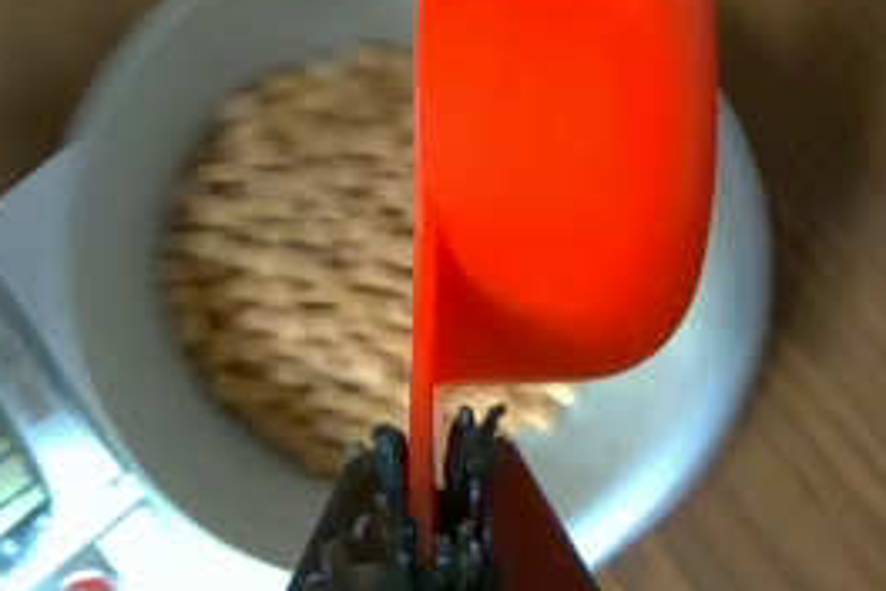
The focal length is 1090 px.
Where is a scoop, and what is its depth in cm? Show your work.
Location: (565, 52)
Opposite edges: (418, 182), (713, 188)
Span in pixels = √((713 - 418)² + (188 - 182)²) = 295 px
Actual span ≈ 2.6 cm
Depth = focal length × actual span / span in pixels = 1090 × 2.6 / 295 = 9.6 cm
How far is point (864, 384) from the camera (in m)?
0.261
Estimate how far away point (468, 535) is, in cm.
7.8
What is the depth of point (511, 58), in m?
0.090
